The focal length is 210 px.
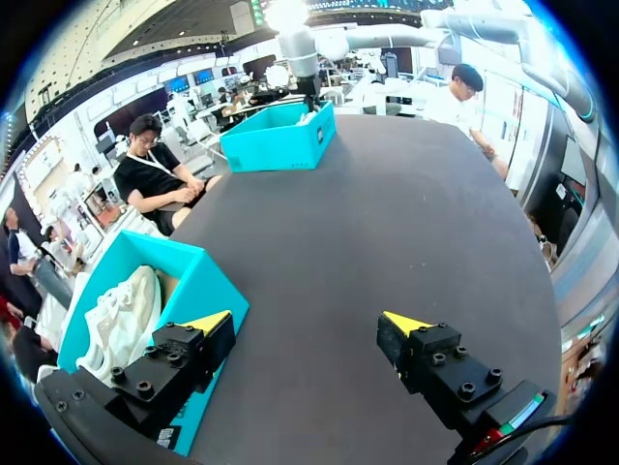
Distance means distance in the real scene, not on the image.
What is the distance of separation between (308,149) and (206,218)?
33.0cm

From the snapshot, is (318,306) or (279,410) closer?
(279,410)

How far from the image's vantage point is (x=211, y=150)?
234.7cm

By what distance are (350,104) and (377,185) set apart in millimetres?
2556

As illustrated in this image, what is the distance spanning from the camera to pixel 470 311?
0.231 m

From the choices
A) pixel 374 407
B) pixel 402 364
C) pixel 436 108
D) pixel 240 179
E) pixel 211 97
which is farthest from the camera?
pixel 211 97

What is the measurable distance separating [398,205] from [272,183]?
1.112ft

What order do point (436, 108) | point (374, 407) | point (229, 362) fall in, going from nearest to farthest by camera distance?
1. point (374, 407)
2. point (229, 362)
3. point (436, 108)

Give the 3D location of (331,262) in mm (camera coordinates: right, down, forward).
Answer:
(40, 42, 347)

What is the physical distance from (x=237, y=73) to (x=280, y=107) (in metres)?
6.455

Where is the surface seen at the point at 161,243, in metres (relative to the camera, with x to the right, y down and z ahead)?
(-0.216, 0.009, 0.246)

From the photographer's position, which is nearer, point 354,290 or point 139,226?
point 354,290

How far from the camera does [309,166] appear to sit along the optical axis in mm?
561

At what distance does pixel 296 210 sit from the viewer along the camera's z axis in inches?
17.86

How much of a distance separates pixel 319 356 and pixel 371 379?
3.09 inches

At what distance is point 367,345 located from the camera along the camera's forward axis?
24.2 cm

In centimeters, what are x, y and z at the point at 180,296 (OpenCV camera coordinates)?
(-13.4, 6.2, 17.8)

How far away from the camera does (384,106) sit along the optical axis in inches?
66.83

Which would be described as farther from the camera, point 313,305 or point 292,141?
point 292,141

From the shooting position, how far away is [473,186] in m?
0.424

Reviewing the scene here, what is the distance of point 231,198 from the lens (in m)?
0.540

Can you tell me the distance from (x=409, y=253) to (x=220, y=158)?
11.030ft

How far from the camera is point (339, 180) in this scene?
511mm
